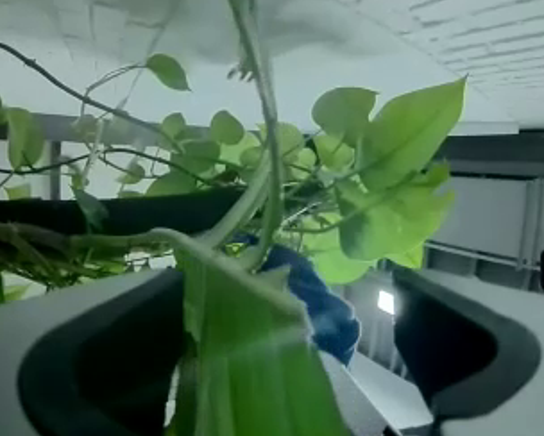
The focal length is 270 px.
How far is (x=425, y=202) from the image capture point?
0.305 m

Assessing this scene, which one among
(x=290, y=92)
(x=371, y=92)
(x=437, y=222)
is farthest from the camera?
(x=290, y=92)

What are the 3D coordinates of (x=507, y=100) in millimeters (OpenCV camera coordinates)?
(880, -381, 722)

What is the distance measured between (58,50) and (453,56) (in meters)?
0.938

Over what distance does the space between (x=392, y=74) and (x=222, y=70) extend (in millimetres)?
463

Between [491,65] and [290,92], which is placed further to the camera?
[290,92]

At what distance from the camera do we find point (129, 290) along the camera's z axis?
7.7 cm

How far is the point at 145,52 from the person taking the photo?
0.520m

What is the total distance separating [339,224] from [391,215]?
0.077 m

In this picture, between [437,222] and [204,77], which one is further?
[204,77]

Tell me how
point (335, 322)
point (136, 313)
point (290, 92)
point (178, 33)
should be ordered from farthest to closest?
1. point (290, 92)
2. point (178, 33)
3. point (335, 322)
4. point (136, 313)

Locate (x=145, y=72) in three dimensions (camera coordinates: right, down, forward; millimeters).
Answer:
(-383, -406, 676)

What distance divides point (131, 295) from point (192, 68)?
723 millimetres

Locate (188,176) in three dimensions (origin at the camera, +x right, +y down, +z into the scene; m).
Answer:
(-0.160, -0.076, 0.506)

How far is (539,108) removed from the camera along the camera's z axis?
767 millimetres

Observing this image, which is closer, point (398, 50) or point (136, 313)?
point (136, 313)

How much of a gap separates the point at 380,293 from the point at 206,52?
2911 millimetres

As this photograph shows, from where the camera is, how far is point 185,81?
0.488 meters

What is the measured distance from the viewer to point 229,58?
54.4 centimetres

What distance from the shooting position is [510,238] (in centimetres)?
156.7

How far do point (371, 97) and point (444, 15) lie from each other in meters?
0.218

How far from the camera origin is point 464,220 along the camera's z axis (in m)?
1.850

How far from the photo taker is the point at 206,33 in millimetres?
411
